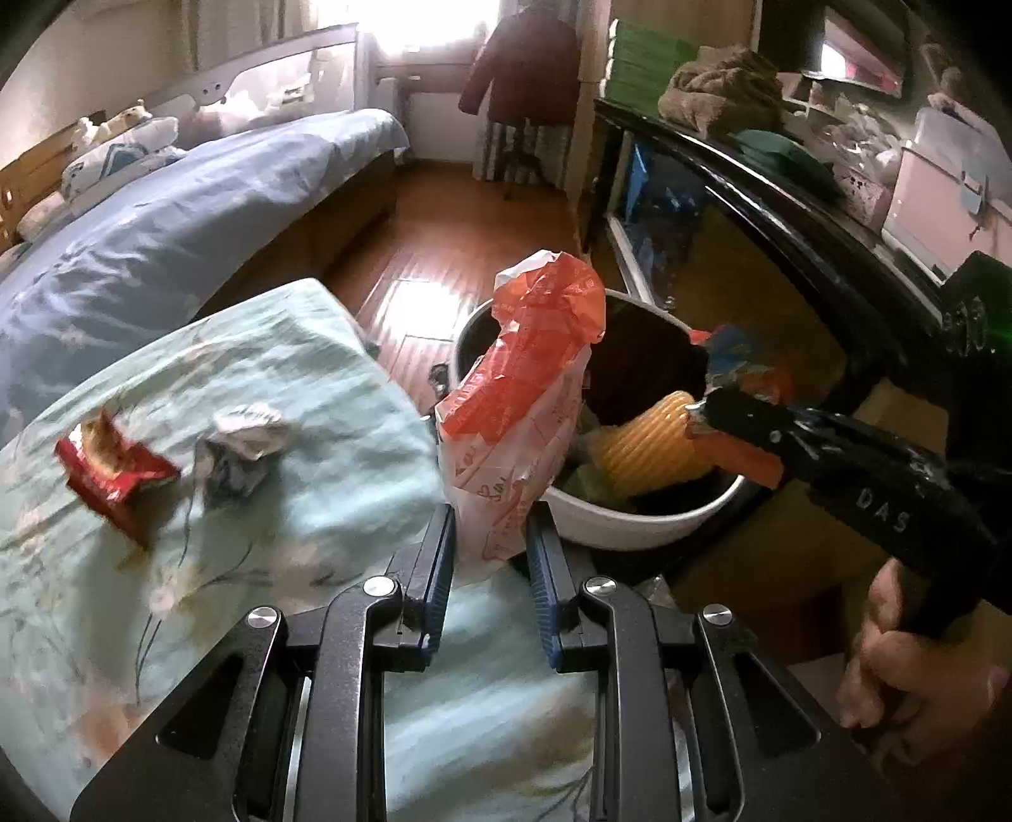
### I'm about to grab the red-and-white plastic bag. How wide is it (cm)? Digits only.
3.6

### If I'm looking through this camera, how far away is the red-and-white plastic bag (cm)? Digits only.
10.8

